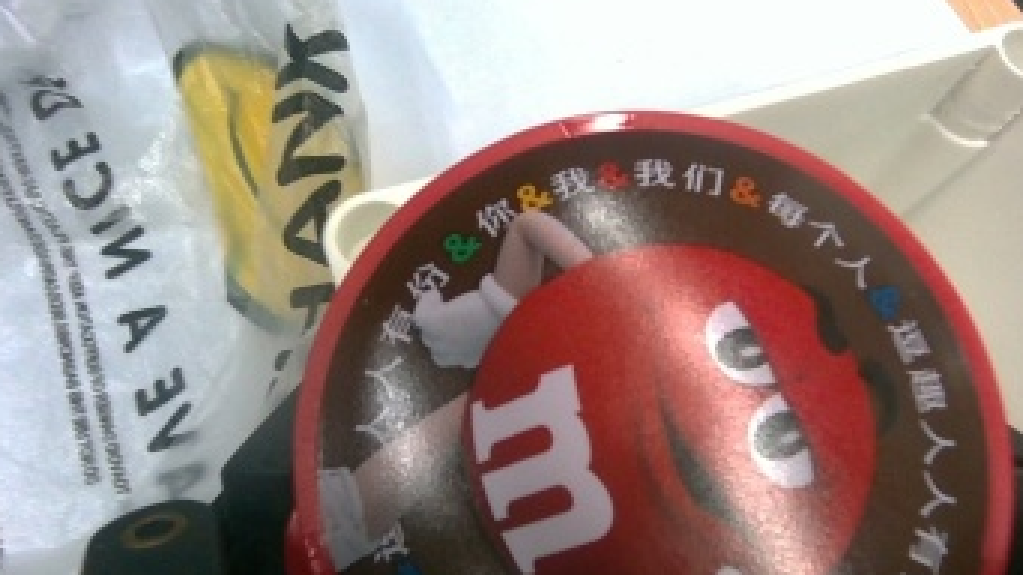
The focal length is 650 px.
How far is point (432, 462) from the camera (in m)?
0.05
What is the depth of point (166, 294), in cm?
20.1
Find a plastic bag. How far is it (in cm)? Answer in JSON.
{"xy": [124, 286], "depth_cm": 20.1}
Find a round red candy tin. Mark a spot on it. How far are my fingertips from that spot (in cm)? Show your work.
Where the fingertips would meet: pixel (603, 387), depth: about 11.2 cm
Round red candy tin: pixel (653, 462), depth: about 5.0 cm
Ahead = object depth - fingertip depth = 5.0 - 11.2 = -6.2 cm
Right of the fingertips: about -0.1 cm
Down from the fingertips: about 0.2 cm
Total distance = sqrt(ahead^2 + right^2 + down^2) = sqrt((-6.2)^2 + (-0.1)^2 + 0.2^2) = 6.2 cm
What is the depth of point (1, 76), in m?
0.20
